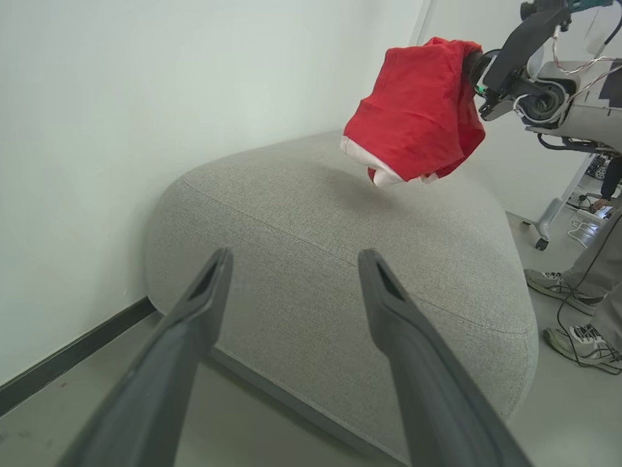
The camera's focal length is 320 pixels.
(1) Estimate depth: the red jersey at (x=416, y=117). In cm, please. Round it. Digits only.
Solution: 39
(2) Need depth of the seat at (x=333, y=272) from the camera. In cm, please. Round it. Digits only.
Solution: 38
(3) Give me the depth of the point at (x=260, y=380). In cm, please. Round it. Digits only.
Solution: 47
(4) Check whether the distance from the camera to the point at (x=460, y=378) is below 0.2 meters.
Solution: Yes.
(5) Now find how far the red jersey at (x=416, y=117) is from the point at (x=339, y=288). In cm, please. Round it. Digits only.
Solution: 23
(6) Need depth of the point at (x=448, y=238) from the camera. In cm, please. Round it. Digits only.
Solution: 44
